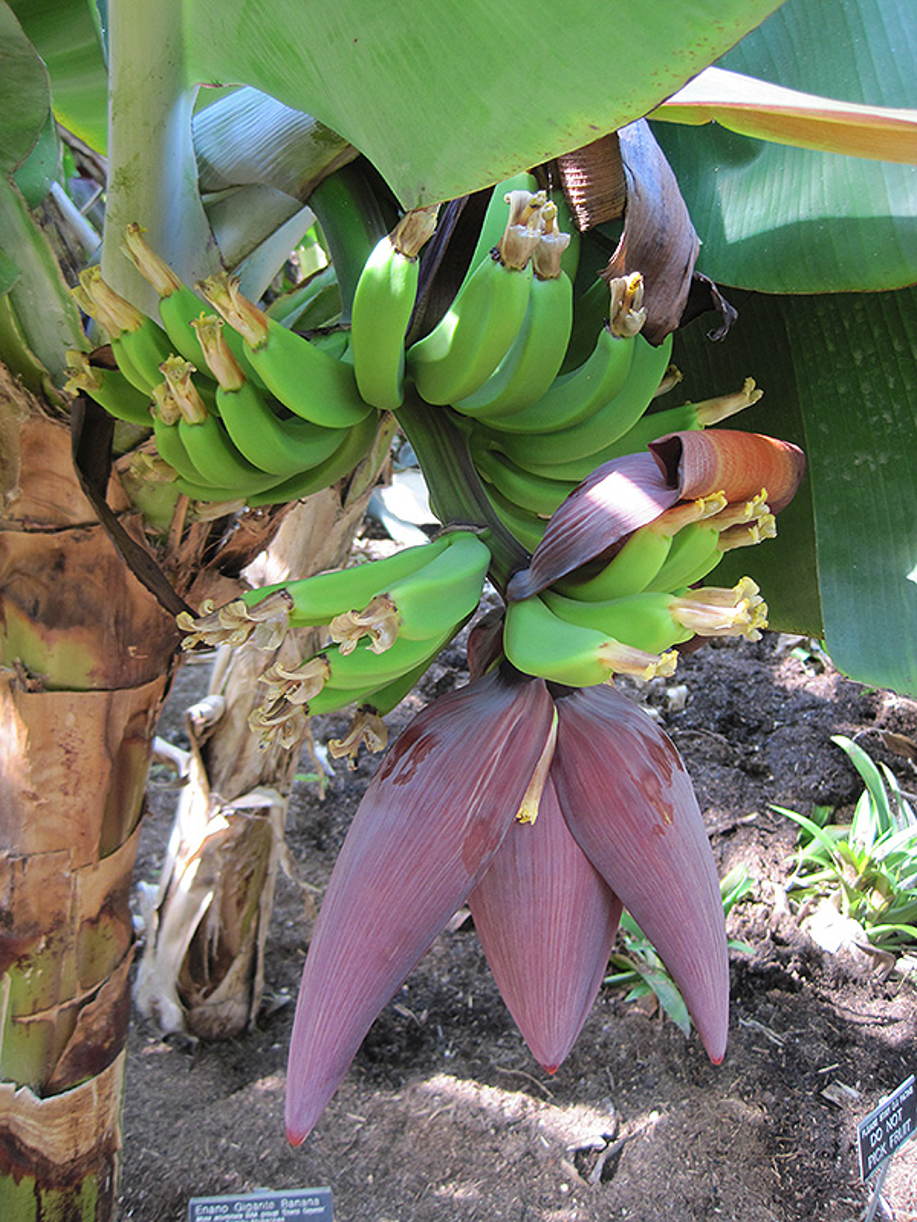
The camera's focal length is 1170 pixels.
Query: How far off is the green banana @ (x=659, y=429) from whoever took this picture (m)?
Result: 0.775
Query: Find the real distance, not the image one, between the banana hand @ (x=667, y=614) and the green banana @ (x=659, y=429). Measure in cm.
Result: 23.1
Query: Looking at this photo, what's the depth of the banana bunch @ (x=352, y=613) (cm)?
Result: 59.6
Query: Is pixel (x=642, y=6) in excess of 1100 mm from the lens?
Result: no
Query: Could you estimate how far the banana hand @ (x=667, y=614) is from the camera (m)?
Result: 0.581
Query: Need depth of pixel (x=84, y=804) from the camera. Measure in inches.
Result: 35.1
